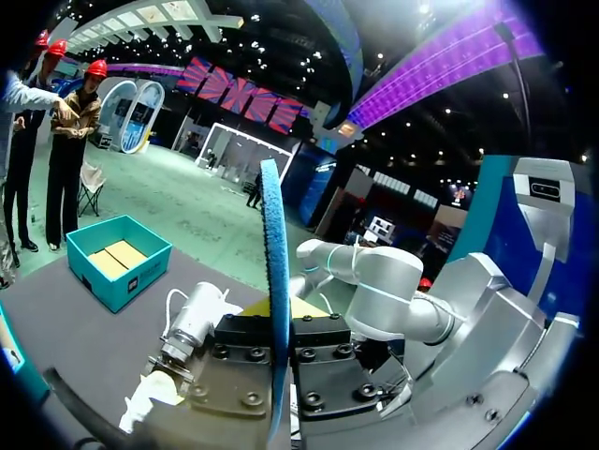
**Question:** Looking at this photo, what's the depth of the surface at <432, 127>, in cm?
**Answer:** approx. 388.1cm

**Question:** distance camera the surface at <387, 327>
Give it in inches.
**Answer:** approx. 11.9in

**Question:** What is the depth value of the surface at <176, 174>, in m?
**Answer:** approx. 5.041m

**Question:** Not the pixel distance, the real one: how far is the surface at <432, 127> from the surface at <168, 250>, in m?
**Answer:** approx. 6.029m

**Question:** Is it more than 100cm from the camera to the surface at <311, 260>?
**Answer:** no

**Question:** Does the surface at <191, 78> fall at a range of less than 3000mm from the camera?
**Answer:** no

